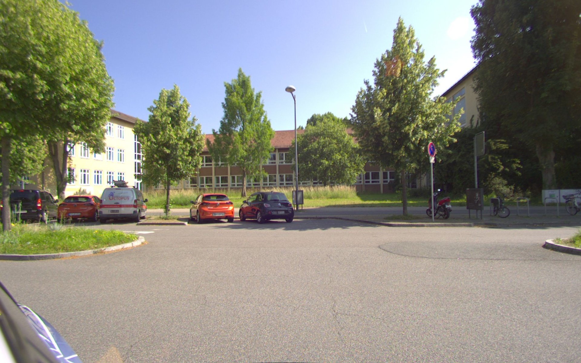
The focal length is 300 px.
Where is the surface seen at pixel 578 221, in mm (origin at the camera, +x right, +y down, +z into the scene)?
(11497, 1558, 11874)

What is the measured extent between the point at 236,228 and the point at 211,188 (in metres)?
41.8

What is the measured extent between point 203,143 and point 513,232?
46.2 ft

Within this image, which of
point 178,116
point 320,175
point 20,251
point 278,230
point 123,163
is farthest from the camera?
point 123,163

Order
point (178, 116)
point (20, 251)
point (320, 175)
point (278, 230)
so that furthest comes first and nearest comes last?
point (320, 175), point (178, 116), point (278, 230), point (20, 251)

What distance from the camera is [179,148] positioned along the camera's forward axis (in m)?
15.1

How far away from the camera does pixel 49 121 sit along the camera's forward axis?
8.54 metres

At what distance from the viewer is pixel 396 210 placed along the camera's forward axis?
18.9m

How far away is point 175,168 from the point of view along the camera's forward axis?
49.2 ft

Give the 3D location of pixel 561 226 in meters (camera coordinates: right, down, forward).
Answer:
(10.40, 1.67, 11.39)

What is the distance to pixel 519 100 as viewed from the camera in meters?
20.5

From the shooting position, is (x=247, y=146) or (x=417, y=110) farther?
(x=247, y=146)

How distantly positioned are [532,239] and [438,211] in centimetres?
571

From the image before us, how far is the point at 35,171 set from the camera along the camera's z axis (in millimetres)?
19107

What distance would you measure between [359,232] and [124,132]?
1908 inches

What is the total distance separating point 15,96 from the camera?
23.8 feet

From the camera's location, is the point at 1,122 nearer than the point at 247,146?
Yes

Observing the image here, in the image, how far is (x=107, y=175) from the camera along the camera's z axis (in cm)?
4452

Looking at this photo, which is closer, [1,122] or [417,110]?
[1,122]

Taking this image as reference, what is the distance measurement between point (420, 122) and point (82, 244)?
11.8m

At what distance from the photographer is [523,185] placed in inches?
1031

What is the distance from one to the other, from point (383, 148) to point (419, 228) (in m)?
3.72

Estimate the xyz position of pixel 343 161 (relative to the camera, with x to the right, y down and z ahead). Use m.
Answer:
(6.22, -1.94, 32.67)
